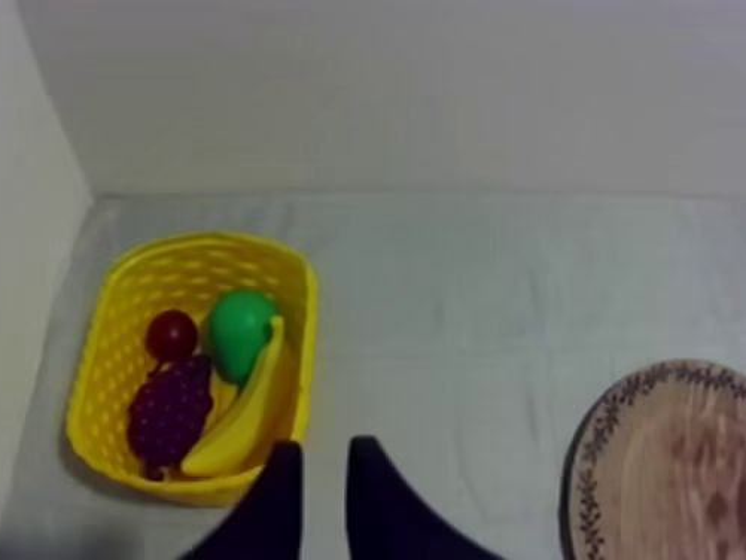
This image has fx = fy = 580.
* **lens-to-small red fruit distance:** 53 cm
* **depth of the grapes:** 47 cm
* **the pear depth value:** 50 cm
